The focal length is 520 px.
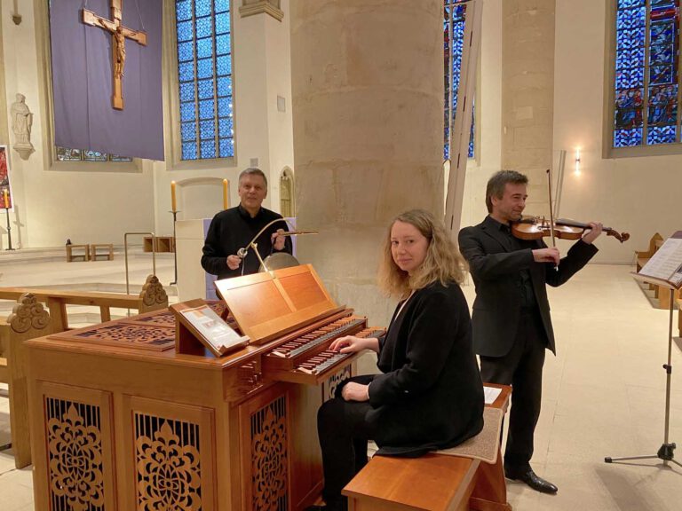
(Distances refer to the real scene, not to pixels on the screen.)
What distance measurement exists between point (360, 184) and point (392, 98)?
0.57 metres

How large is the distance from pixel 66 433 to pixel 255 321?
91 cm

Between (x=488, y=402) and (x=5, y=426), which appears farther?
(x=5, y=426)

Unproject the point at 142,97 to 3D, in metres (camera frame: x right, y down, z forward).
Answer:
(-2.72, -2.17, 7.05)

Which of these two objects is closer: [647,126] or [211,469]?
[211,469]

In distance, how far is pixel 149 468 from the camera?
2033 millimetres

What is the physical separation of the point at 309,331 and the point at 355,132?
1389 millimetres

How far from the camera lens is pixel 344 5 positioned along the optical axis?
3145 millimetres

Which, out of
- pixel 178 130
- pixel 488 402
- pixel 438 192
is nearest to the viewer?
pixel 488 402

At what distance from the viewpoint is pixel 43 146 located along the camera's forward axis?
48.2 feet

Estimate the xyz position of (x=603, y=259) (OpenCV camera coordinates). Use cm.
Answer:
(632, 10, 1240)

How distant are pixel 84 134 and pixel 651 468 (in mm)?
6122

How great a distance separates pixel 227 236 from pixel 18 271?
951 centimetres

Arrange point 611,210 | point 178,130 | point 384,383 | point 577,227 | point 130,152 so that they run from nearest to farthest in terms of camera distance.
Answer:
point 384,383 → point 577,227 → point 130,152 → point 611,210 → point 178,130

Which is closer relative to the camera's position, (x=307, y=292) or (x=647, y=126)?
(x=307, y=292)

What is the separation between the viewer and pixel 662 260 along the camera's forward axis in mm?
2775

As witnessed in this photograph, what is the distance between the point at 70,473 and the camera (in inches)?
85.1

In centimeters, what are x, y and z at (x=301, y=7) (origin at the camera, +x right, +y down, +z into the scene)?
(-25, -159, 331)

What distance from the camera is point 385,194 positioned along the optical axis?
3246 mm

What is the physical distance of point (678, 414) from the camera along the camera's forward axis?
3586mm

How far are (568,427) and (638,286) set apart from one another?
664 centimetres

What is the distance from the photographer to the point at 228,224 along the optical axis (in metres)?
3.17

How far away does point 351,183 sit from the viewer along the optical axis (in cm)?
325
